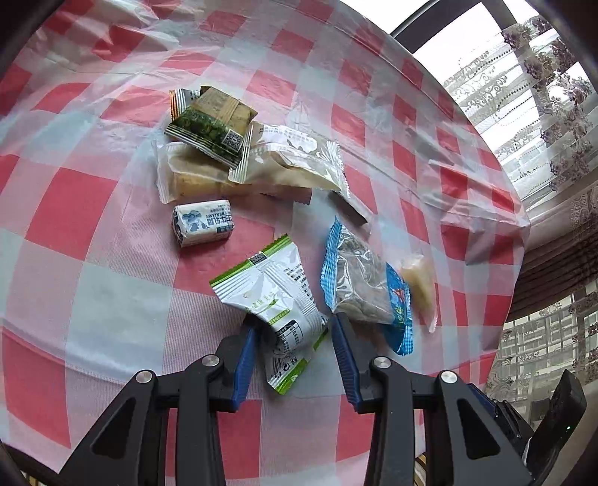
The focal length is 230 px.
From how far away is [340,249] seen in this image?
0.165 metres

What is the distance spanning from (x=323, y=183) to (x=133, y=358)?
0.155 m

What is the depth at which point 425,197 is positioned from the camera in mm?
320

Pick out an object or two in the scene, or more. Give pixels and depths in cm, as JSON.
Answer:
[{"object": "green-and-white snack packet", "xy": [275, 299], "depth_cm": 10.6}]

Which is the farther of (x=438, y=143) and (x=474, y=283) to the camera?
(x=438, y=143)

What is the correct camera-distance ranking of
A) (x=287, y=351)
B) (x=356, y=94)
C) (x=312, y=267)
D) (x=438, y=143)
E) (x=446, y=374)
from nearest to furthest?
(x=446, y=374) → (x=287, y=351) → (x=312, y=267) → (x=356, y=94) → (x=438, y=143)

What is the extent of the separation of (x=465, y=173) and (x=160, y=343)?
0.487m

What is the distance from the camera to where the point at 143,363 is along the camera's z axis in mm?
90

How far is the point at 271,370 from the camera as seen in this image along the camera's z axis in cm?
11.2

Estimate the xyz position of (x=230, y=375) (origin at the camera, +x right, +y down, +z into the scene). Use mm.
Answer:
(-23, 41, 72)

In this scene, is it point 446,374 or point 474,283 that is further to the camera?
point 474,283

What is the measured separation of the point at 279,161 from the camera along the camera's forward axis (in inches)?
5.48

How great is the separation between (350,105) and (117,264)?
33.5 centimetres

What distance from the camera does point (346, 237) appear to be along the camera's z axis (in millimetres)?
177

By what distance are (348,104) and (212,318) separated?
32.1cm

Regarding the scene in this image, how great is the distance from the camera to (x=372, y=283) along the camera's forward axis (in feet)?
0.516

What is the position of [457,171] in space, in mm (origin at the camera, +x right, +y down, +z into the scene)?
(292, -157, 318)

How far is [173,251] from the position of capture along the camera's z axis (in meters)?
0.118
